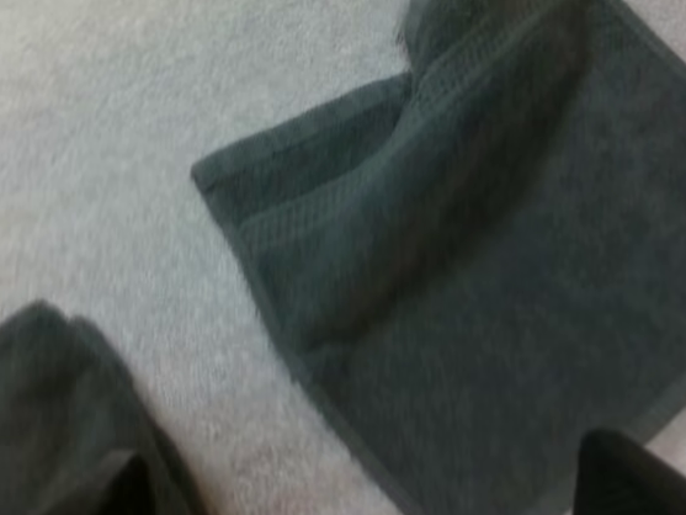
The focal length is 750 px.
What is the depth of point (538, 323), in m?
0.39
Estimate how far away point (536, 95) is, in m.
0.42
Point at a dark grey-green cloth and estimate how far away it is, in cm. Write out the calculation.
Pixel: (467, 238)
Edge pixels: (377, 83), (660, 427)
Size in pixels = √((660 - 377)² + (427 - 83)²) = 445 px
Real size ≈ 24.1 cm
Depth = focal length × real size / size in pixels = 750 × 24.1 / 445 = 40.6 cm
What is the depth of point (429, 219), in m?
0.41
